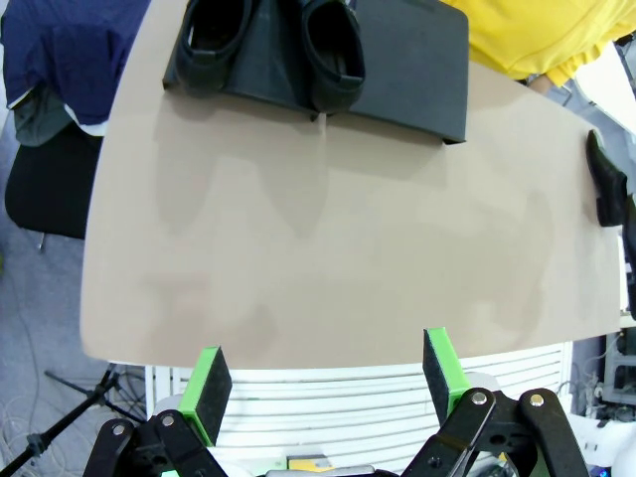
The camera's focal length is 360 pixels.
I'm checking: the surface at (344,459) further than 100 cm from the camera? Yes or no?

No.

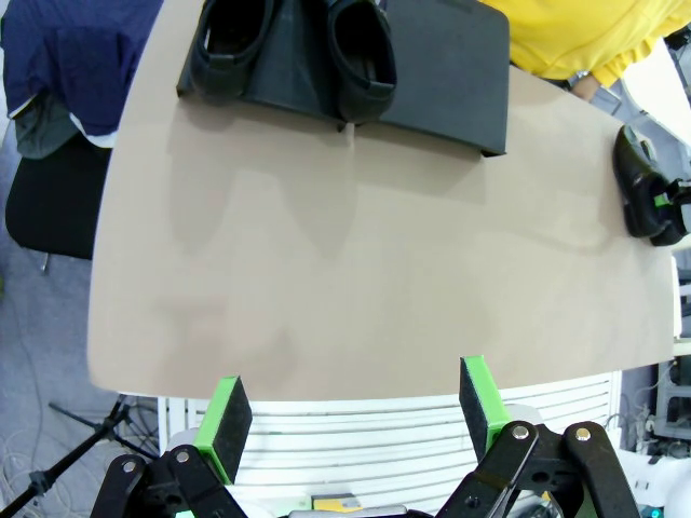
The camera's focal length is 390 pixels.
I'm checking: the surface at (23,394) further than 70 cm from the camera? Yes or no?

Yes.

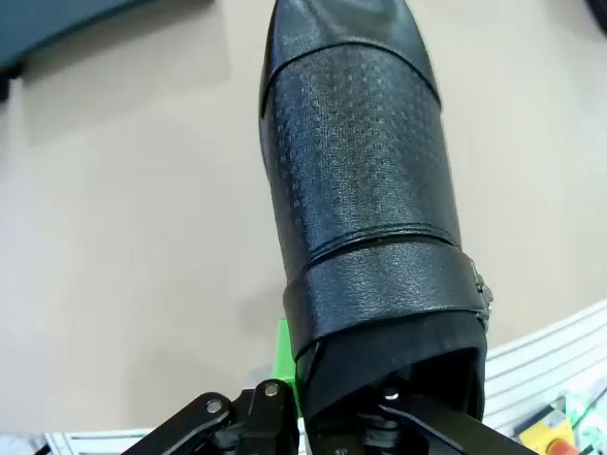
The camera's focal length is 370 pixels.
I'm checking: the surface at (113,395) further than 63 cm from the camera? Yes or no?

No.

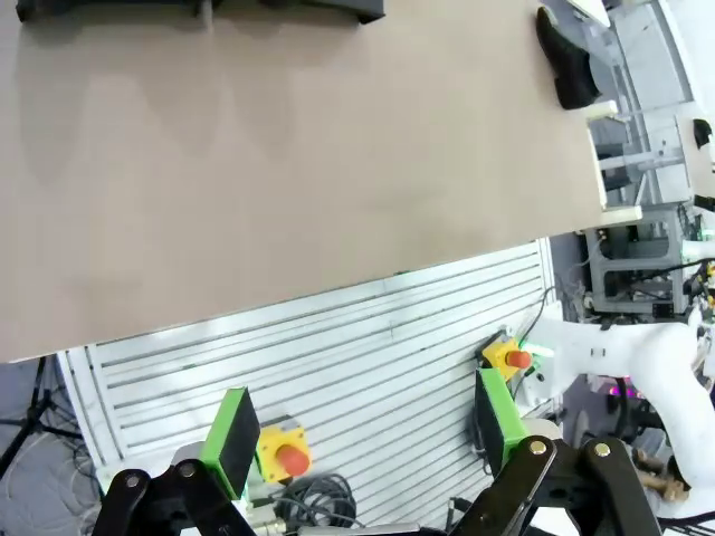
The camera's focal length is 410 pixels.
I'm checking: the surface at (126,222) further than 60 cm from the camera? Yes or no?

No.

